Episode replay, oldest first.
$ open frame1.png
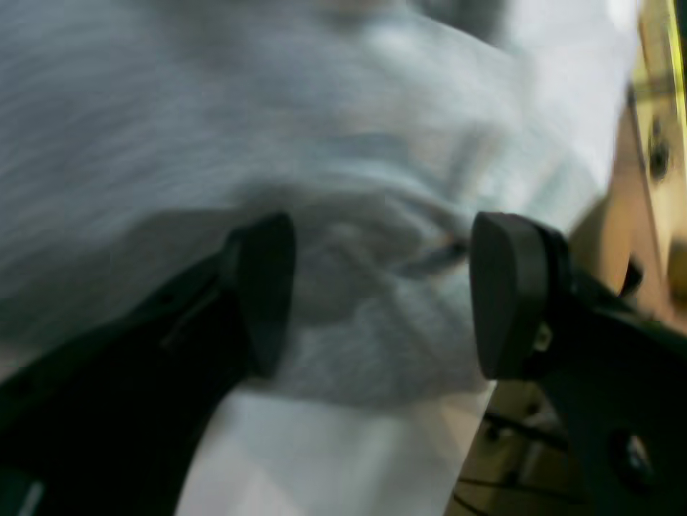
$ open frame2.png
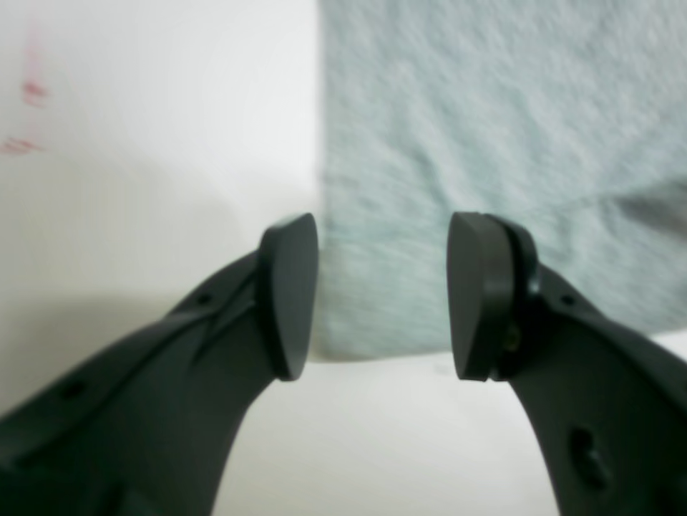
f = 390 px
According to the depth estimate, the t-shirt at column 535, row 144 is 22 cm from the camera.
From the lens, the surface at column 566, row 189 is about 21 cm away.
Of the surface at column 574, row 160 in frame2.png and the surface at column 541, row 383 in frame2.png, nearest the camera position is the surface at column 541, row 383 in frame2.png.
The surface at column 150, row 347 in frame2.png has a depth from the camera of 7 cm.
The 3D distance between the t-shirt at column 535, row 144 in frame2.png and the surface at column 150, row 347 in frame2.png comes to 22 cm.
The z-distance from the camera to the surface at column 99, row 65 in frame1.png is 10 cm.
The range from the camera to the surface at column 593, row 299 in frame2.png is 19 cm.
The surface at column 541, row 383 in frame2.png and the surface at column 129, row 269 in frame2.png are 25 cm apart.
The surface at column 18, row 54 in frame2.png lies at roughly 30 cm from the camera.
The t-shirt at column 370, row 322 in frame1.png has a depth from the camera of 15 cm.
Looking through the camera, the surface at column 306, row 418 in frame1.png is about 14 cm away.
